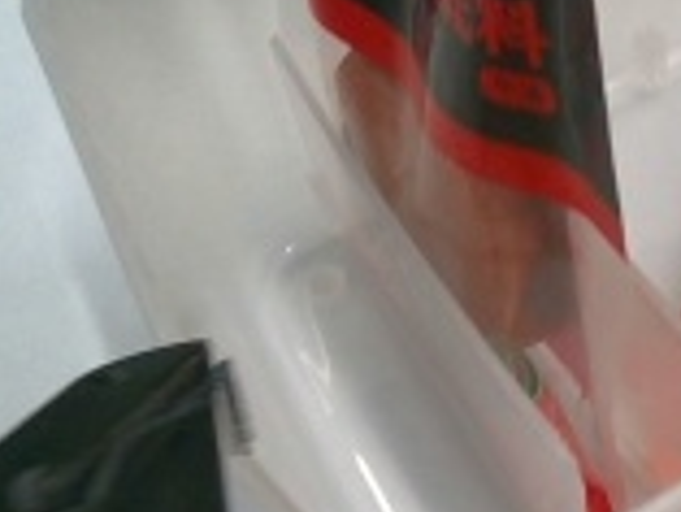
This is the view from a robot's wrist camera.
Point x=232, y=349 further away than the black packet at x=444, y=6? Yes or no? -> Yes
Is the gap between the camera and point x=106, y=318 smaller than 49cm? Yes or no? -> Yes
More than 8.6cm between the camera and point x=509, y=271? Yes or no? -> Yes
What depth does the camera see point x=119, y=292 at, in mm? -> About 265mm.
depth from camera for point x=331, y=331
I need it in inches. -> 9.3in or so.
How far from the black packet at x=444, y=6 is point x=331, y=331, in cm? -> Looks like 12.3cm.
